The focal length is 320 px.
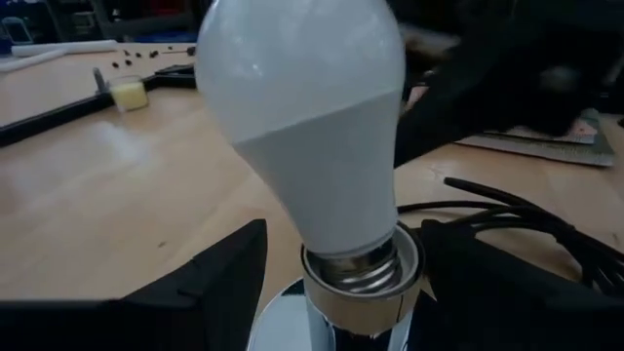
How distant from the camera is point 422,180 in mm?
292

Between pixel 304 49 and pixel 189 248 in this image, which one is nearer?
pixel 304 49

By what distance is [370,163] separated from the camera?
7.9cm

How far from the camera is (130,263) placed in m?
0.219

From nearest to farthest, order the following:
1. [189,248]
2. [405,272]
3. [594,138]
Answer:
[405,272] → [189,248] → [594,138]

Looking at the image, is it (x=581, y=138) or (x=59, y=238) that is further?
(x=581, y=138)

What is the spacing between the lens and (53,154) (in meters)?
0.373

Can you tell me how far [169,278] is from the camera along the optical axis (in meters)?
0.065

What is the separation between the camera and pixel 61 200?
0.289 meters

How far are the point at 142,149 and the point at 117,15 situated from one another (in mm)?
3386

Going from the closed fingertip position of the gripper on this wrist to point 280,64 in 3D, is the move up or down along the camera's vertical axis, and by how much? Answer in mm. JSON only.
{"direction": "up", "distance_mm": 42}

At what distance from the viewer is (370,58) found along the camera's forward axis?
0.068 metres

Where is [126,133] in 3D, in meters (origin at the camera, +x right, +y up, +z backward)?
(-0.252, 0.059, -0.420)

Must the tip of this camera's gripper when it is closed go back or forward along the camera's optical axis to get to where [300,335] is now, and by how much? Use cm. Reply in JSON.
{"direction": "forward", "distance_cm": 4.9}

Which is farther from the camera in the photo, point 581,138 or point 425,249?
point 581,138

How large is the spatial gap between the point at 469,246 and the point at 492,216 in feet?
0.517

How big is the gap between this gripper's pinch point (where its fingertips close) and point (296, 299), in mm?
84

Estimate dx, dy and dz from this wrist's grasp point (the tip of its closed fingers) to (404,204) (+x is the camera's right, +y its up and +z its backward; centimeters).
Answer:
(6.5, -0.3, -15.6)

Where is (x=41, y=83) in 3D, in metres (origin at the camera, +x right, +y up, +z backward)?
(-0.573, 0.198, -0.656)

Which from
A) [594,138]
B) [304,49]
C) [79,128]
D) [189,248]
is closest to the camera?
[304,49]

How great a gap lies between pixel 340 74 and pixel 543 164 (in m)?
0.329

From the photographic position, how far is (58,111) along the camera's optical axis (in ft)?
1.499

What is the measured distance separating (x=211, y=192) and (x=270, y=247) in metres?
0.096

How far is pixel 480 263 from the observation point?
7.4cm

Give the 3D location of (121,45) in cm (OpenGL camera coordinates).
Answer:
(-64.9, 44.5, -105.2)

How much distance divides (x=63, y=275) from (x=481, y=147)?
38.9 cm
